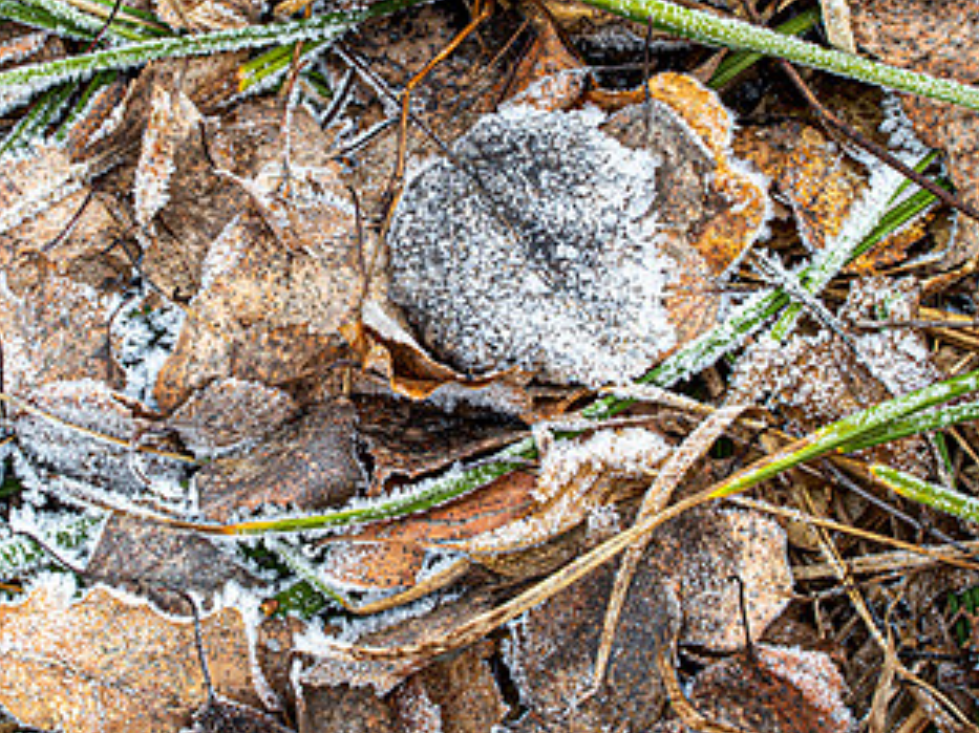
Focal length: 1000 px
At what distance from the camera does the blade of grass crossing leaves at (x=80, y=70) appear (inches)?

6.4

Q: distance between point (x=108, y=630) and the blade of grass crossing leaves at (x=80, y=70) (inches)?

3.5

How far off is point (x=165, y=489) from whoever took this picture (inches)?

6.3

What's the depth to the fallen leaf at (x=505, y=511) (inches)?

6.0

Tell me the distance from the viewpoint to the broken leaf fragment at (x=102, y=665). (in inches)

6.1

